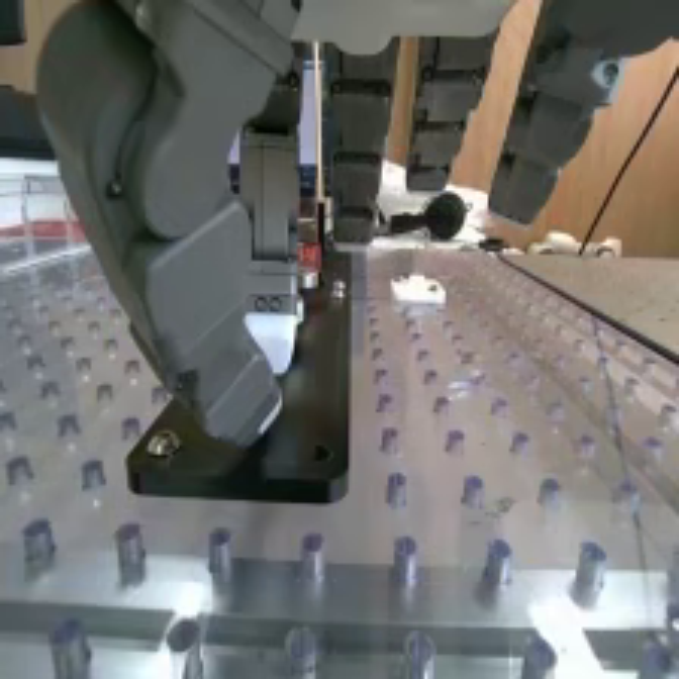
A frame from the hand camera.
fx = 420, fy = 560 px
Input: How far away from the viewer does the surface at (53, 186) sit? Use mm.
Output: 505 mm
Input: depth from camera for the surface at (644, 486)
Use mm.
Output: 135 mm
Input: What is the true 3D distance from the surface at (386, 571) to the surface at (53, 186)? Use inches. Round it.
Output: 23 in
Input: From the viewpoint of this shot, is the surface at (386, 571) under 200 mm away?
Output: Yes
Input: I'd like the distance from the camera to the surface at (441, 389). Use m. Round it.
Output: 0.19 m
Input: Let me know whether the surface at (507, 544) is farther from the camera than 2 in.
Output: Yes
